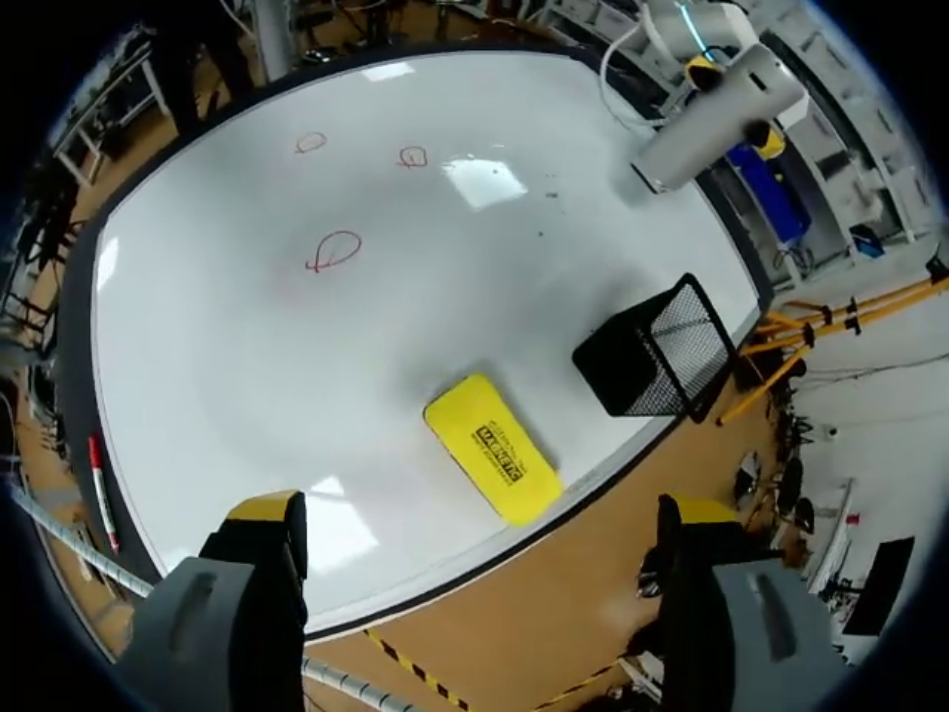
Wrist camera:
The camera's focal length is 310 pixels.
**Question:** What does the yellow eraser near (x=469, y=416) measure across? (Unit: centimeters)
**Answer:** Approx. 4.7 centimetres.

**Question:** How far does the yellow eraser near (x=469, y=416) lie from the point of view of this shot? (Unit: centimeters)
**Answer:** Approx. 20.3 centimetres.

